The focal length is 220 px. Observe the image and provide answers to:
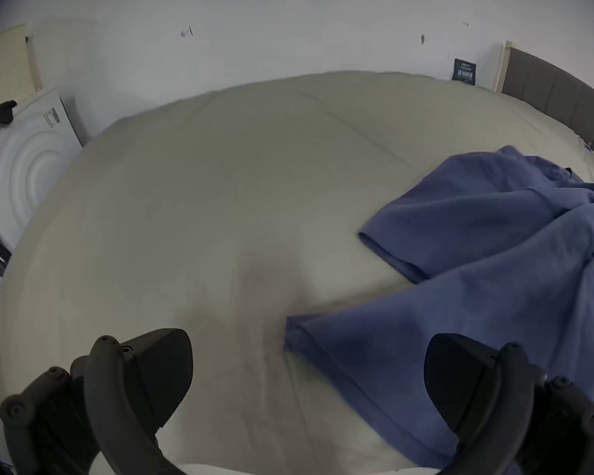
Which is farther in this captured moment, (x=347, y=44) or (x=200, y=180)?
(x=347, y=44)

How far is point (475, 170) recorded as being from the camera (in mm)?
191

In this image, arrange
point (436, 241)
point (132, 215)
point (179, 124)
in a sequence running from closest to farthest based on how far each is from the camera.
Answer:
1. point (436, 241)
2. point (132, 215)
3. point (179, 124)

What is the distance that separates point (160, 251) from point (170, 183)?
0.369 ft

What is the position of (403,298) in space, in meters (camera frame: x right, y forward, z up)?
(0.064, 0.119, -0.037)

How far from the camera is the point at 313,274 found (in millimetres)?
154

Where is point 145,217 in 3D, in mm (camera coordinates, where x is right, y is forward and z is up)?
(-172, 214, 21)

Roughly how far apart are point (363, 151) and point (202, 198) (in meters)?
0.20

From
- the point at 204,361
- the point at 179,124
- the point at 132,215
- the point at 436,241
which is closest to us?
the point at 204,361

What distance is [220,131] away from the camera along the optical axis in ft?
1.11

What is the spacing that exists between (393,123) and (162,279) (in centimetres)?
37.8

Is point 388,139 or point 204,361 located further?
point 388,139

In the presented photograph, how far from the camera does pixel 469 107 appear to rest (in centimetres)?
39.8

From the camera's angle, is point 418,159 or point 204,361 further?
point 418,159

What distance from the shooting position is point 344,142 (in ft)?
0.89

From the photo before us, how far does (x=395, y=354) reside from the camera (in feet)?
0.35

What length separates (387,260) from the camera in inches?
6.03

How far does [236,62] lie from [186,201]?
76.0 centimetres

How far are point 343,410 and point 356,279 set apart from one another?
86 mm

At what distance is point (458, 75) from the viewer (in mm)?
714

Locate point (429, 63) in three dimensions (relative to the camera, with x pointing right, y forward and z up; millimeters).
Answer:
(604, 685, 815)

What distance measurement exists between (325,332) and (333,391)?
0.04m

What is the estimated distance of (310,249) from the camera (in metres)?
0.17
